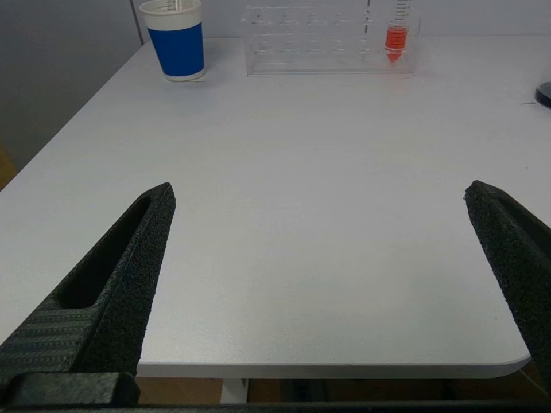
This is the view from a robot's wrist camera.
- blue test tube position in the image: blue test tube not found
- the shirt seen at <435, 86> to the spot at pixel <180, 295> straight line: no shirt in view
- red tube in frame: 1
